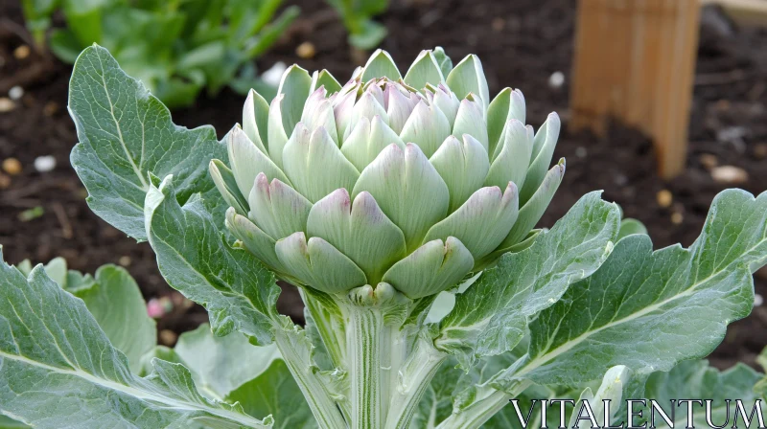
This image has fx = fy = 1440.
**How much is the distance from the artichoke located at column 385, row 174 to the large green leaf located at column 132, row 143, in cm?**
Around 12.3 cm.

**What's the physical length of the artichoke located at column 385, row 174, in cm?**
10.6 cm or so.

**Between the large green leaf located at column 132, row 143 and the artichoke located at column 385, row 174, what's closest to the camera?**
Going with the artichoke.

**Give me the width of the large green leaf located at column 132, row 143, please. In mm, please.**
Best guess: 38 mm.

